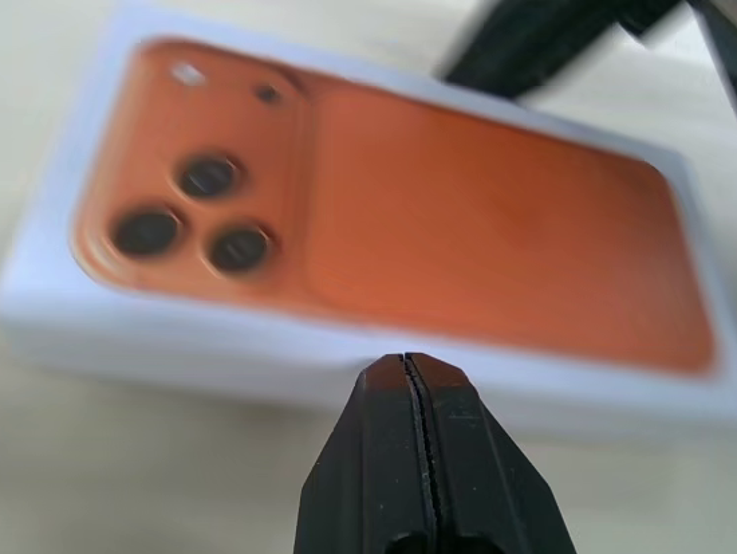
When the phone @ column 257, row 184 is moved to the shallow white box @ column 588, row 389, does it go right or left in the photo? Right.
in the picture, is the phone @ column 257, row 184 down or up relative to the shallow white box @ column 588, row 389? Up.
